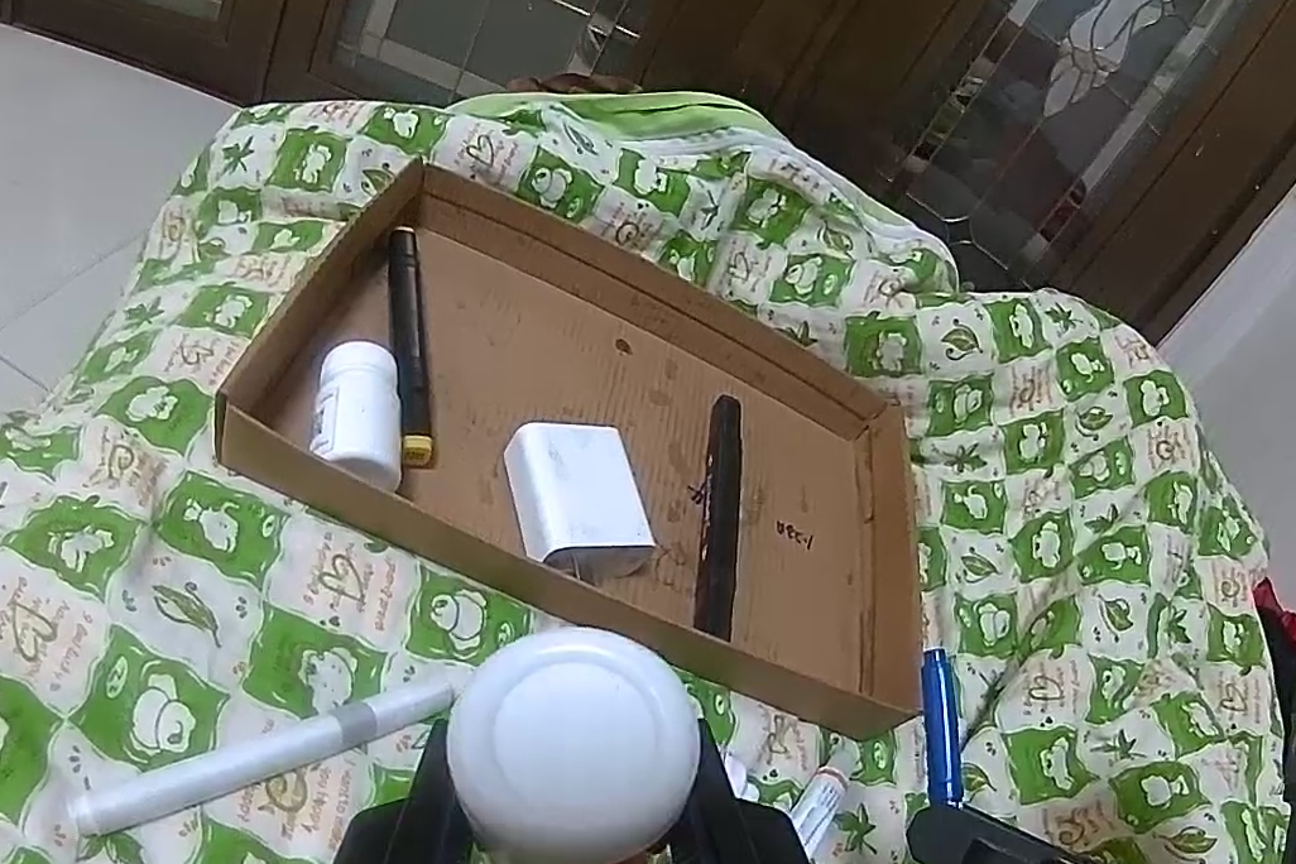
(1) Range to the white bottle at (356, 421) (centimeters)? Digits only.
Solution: 26.3
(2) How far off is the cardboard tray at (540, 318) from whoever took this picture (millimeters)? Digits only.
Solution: 384
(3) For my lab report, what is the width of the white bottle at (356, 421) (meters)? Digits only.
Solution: 0.031
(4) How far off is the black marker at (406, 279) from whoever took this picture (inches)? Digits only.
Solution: 13.6
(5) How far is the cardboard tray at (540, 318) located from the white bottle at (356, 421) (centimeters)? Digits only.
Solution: 15.3
